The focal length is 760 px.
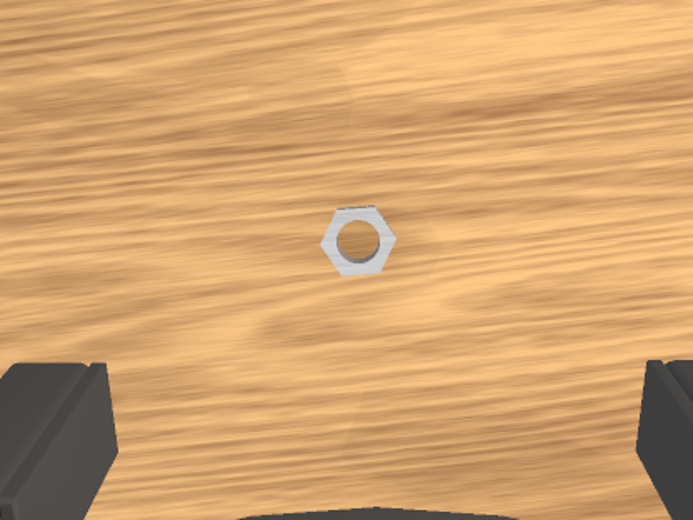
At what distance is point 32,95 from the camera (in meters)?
0.15

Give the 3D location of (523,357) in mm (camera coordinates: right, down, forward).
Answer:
(36, 20, 157)

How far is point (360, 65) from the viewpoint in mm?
149

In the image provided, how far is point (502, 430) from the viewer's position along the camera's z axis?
15.9 cm

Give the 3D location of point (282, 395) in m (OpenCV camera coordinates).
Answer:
(-0.013, 0.028, 0.159)

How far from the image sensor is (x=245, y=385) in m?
0.16

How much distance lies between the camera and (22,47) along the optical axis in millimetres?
151

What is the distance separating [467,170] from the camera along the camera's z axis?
0.498 ft

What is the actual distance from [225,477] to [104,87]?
0.273 feet

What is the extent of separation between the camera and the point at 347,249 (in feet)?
0.51

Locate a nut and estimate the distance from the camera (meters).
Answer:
(358, 264), 0.148 meters

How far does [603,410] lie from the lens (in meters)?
0.16
